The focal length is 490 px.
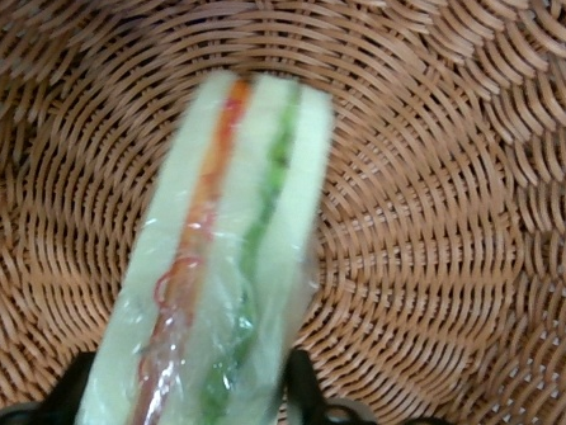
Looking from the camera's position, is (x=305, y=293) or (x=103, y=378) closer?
(x=103, y=378)

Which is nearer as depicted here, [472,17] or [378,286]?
[472,17]

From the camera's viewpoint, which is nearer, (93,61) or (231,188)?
(231,188)

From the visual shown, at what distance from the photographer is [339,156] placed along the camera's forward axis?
0.655ft

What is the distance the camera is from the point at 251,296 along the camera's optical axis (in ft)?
0.460

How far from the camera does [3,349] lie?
0.218 metres

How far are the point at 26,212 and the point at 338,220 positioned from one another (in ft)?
0.453

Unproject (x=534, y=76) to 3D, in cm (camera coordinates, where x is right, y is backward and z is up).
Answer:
(8.3, -16.7, 4.5)

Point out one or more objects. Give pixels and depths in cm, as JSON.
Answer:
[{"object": "round reddish-brown basket", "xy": [454, 151], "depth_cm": 19.5}, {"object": "sandwich", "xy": [227, 279], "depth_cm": 13.9}]

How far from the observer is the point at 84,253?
216mm

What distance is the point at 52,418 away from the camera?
12.1 cm

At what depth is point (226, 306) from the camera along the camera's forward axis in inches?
5.41

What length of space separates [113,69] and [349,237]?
0.120m

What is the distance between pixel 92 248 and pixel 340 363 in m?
0.123

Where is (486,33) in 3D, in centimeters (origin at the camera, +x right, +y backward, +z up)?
(6.8, -16.6, 6.0)

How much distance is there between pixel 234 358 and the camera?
0.136 m

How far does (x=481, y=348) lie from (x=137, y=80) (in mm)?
186

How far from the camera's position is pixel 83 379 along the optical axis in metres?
0.140
